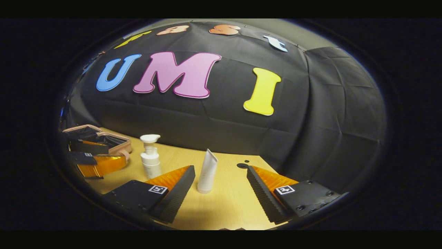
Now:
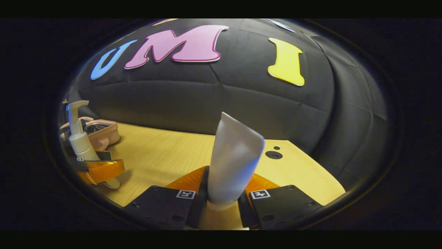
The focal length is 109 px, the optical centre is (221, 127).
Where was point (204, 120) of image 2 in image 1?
[195, 140]
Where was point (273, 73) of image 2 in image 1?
[247, 108]
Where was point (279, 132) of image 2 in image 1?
[251, 150]
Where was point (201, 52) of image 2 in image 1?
[195, 88]
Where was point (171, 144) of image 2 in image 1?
[171, 156]
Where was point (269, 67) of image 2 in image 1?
[245, 103]
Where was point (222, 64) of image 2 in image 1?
[210, 99]
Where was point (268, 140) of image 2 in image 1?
[242, 155]
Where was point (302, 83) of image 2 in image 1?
[271, 113]
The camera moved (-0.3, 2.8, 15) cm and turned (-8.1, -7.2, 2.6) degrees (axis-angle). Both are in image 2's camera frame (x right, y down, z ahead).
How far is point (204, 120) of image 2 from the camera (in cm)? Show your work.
Same point in image 1: (195, 140)
Lens distortion: small
Corrected for the turn = (195, 140) rotated by (8.1, 7.2, -2.6) degrees = (210, 125)
Parallax in x = 210 - 204 = 6 px, too small to triangulate
Depth ~ 37.4 cm
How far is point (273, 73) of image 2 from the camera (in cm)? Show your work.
Same point in image 1: (247, 108)
Lens distortion: too large to triangulate
Depth ~ 28.5 cm
